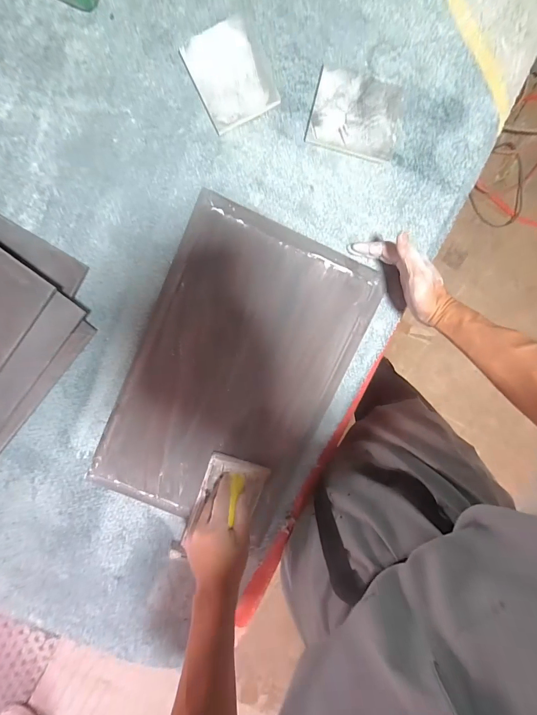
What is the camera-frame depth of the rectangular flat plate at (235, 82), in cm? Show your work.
Edge pixels: (208, 28), (254, 119)
True size across the line of sight ≈ 14.2 cm
Apparent size = √((254 - 208)² + (119 - 28)²) = 102 px
Focal length ≈ 330 px
Depth = focal length × true size / apparent size = 330 × 14.2 / 102 = 45.9 cm
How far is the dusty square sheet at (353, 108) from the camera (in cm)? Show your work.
Edge pixels: (313, 102), (400, 124)
True size across the line of sight ≈ 12.8 cm
Apparent size = √((400 - 313)² + (124 - 102)²) = 90 px
Depth = focal length × true size / apparent size = 330 × 12.8 / 90 = 46.9 cm
